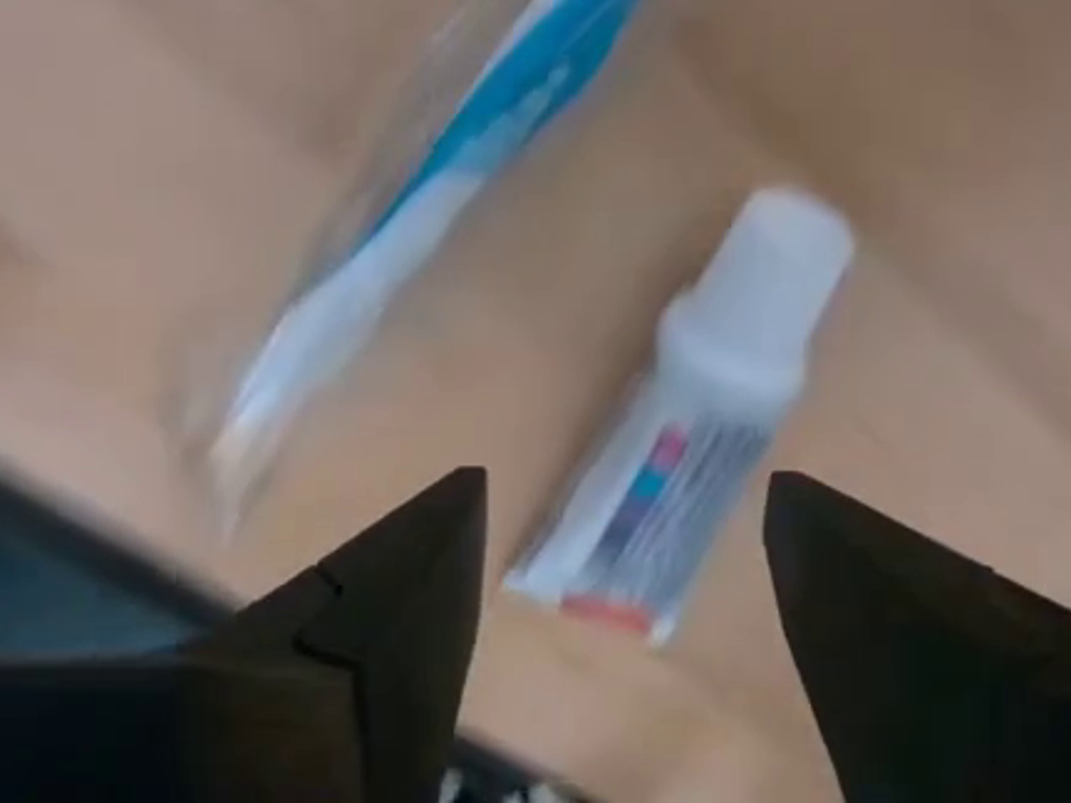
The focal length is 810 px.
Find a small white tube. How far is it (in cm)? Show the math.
Location: (613, 563)
Endpoints: (642, 380), (764, 452)
Size in the image = sqrt((764 - 642)^2 + (452 - 380)^2) = 142 px
Actual size: about 2.5 cm
Distance from the camera = focal length * actual size / size in the image = 810 * 2.5 / 142 = 14.3 cm
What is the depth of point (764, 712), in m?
0.185
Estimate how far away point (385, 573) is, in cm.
7.4
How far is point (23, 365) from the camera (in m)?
0.148
